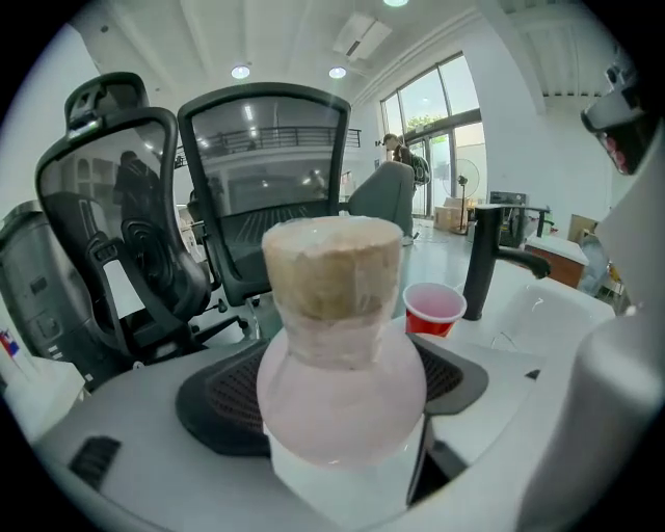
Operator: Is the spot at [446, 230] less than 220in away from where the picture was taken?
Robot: Yep.
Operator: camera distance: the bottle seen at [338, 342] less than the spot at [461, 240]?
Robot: Yep.
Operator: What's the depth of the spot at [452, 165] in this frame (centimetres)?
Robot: About 296.7cm.
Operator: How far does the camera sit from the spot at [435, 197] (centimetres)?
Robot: About 378.2cm.
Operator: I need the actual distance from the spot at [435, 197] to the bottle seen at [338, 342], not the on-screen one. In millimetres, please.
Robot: About 5067mm.
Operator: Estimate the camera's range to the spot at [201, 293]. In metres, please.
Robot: About 0.434m.
